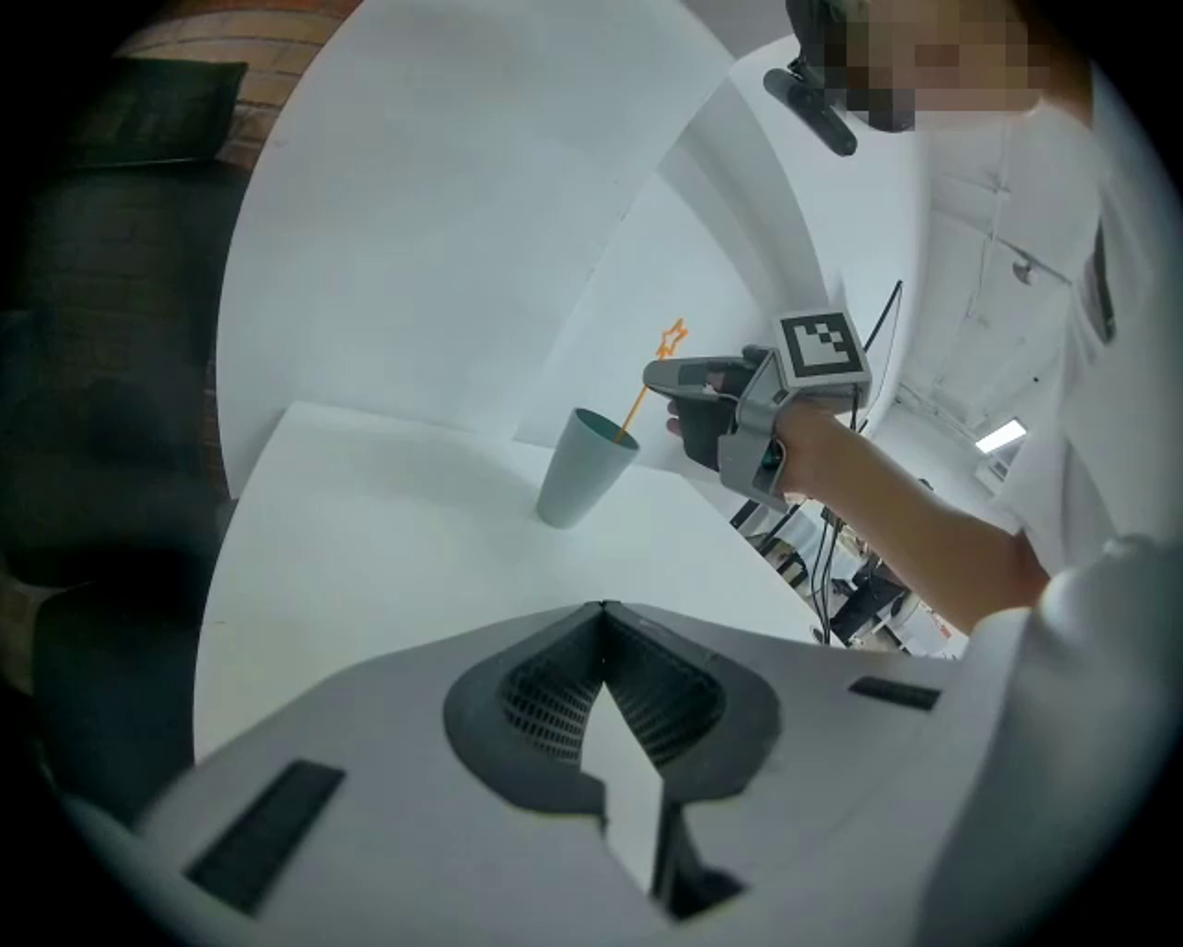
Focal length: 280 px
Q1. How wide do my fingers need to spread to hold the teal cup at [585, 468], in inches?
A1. 2.7 inches

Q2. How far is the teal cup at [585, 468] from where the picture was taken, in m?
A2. 0.272 metres

